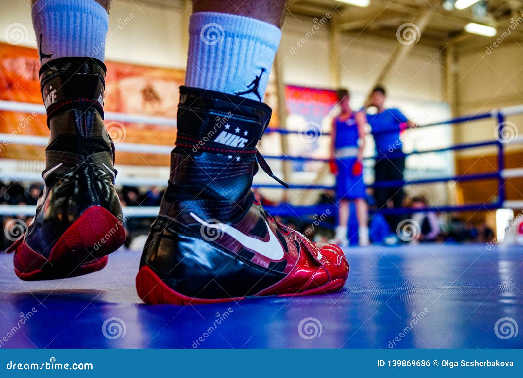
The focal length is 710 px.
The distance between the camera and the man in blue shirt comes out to four hundred one centimetres.
